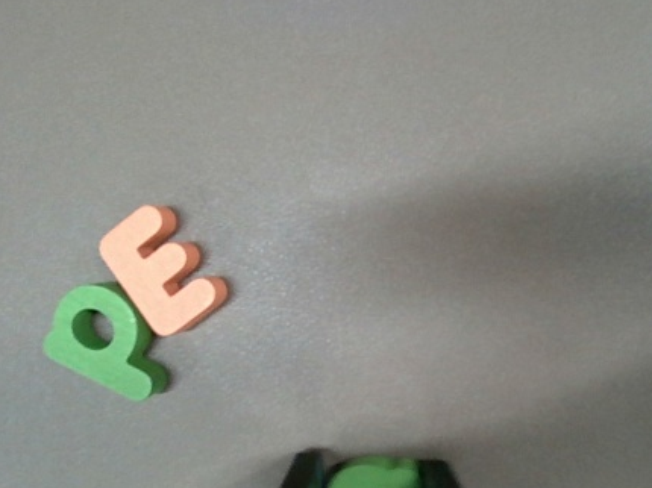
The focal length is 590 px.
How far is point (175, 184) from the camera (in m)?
0.158
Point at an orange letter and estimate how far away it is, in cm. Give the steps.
Pixel: (149, 269)
Endpoints: (124, 218), (199, 320)
Size in pixels = √((199 − 124)² + (320 − 218)²) = 127 px
True size ≈ 3.3 cm
Depth = focal length × true size / size in pixels = 590 × 3.3 / 127 = 15.3 cm
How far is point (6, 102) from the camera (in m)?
0.161
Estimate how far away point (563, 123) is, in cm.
14.8
